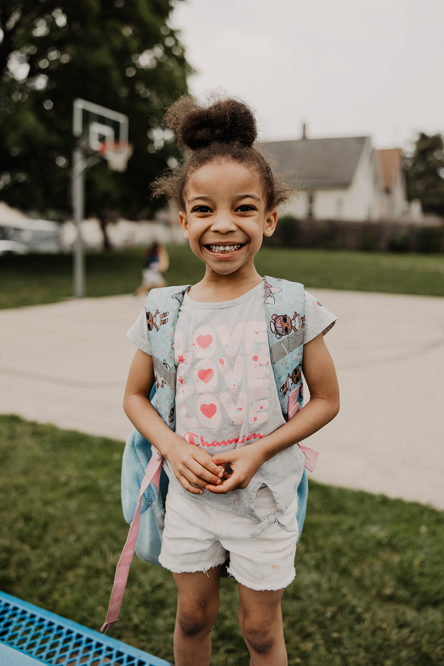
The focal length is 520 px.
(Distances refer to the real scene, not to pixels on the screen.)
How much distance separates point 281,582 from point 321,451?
2.17 m

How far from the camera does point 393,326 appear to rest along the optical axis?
8000mm

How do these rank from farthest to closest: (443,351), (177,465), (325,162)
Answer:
1. (325,162)
2. (443,351)
3. (177,465)

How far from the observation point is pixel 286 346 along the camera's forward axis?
4.31 feet

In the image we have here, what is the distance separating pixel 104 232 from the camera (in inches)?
1191

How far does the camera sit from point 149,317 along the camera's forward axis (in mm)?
1418

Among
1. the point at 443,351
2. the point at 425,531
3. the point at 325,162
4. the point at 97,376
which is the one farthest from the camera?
the point at 325,162

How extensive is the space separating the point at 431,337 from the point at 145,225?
38.0 m

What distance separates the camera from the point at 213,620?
59.2 inches

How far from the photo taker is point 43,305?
9531mm

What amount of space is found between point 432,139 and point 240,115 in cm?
5469

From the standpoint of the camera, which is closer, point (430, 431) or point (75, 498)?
point (75, 498)

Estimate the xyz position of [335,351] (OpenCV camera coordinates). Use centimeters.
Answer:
(134, 22, 618)

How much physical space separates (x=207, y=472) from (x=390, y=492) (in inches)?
81.2

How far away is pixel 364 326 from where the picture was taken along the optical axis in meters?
7.89

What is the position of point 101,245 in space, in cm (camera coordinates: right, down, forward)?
(-781, -564, 3384)

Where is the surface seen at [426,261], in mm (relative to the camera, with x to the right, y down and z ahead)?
(9669, -3390, 24688)

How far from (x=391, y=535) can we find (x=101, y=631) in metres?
1.63

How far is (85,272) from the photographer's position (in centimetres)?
1645

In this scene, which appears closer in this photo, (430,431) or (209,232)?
(209,232)

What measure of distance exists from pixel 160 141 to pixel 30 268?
6.07 m

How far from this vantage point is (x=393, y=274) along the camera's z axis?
16.9 meters

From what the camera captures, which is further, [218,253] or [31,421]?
[31,421]
